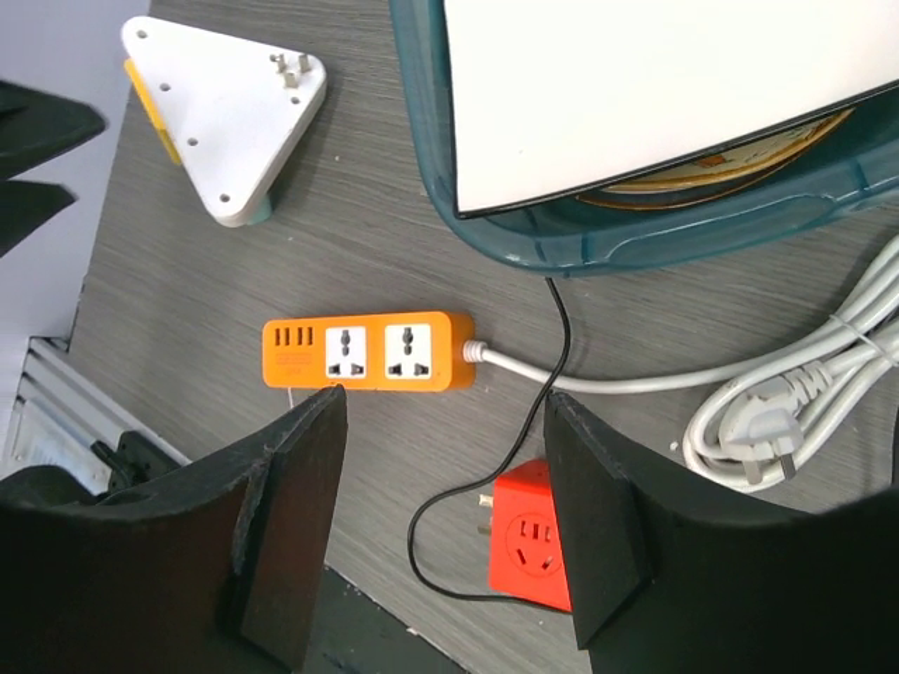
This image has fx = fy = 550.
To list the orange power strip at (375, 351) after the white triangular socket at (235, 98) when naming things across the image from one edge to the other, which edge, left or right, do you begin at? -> left
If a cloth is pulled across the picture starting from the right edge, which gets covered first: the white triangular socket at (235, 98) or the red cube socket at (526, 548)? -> the red cube socket
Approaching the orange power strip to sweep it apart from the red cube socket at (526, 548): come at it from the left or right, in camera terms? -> right
